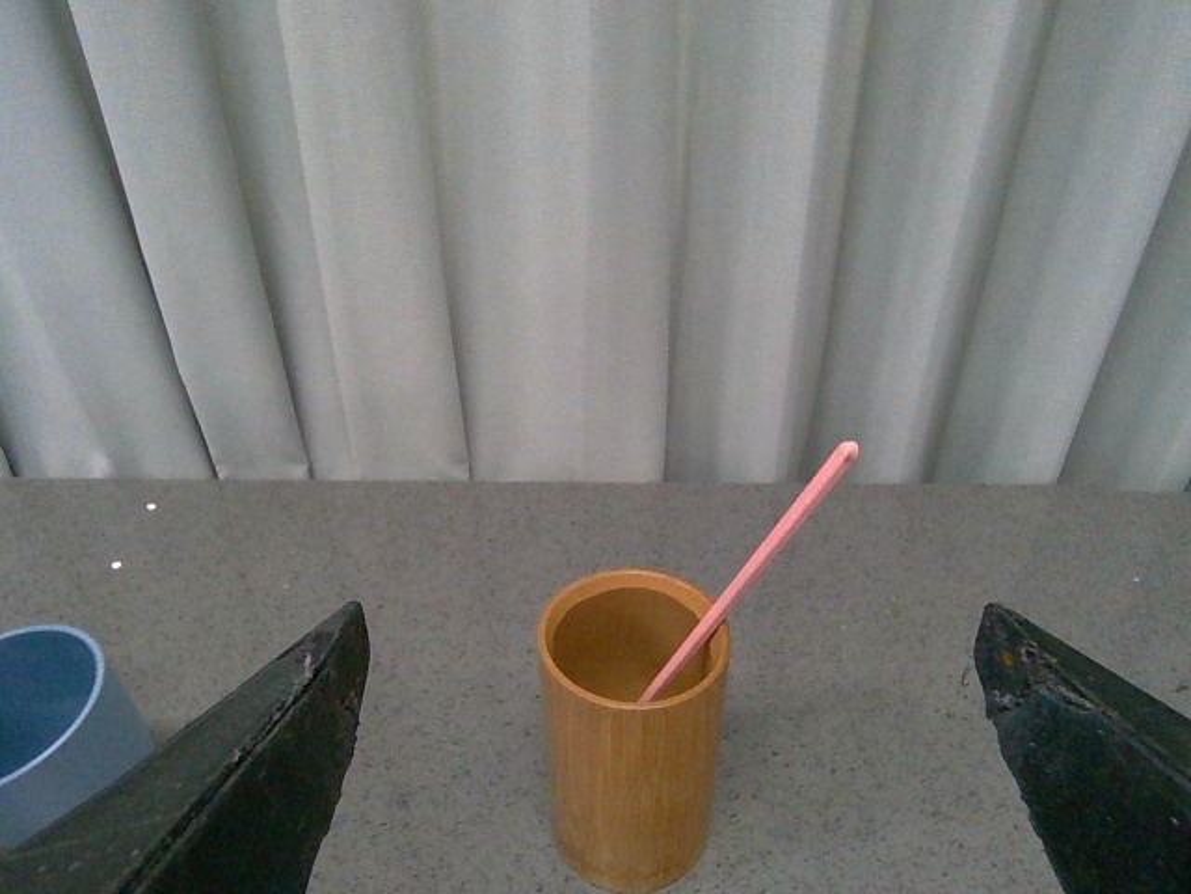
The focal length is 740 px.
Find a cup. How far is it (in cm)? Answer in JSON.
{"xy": [629, 764], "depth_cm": 29.0}
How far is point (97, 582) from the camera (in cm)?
53.1
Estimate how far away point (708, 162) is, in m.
0.551
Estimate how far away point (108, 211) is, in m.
0.534
